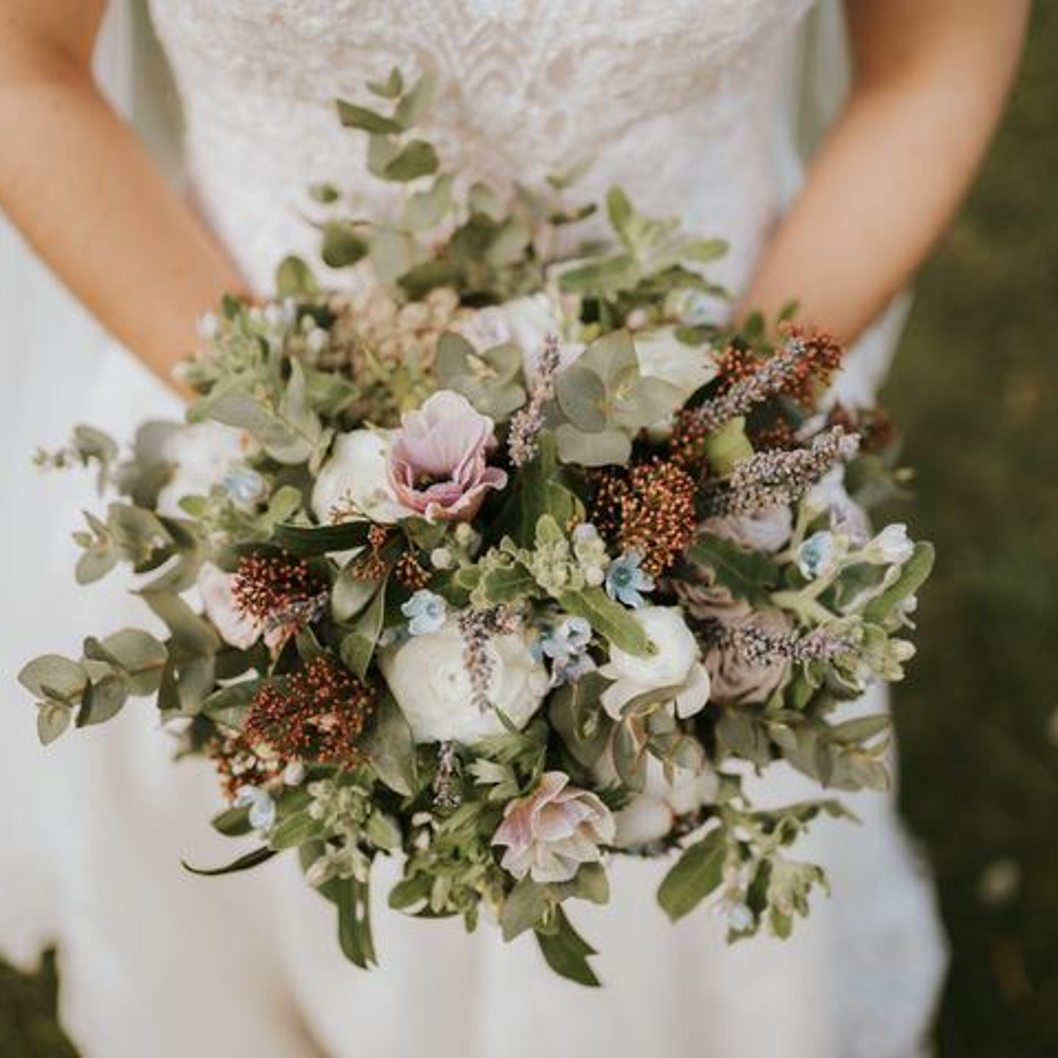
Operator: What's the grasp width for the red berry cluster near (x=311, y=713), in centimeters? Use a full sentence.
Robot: To grasp the red berry cluster near (x=311, y=713), the gripper must open about 4.5 centimeters.
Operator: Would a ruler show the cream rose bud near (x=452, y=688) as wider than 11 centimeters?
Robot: no
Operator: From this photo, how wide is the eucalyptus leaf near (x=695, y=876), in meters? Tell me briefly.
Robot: The eucalyptus leaf near (x=695, y=876) has a width of 0.020 meters.
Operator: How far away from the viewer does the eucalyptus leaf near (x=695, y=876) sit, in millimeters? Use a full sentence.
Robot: The camera is separated from the eucalyptus leaf near (x=695, y=876) by 817 millimeters.
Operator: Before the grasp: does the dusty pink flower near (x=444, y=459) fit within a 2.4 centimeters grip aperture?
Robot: no
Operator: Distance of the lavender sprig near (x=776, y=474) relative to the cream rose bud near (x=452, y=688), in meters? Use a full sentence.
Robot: The distance separating the cream rose bud near (x=452, y=688) and the lavender sprig near (x=776, y=474) is roughly 0.144 meters.
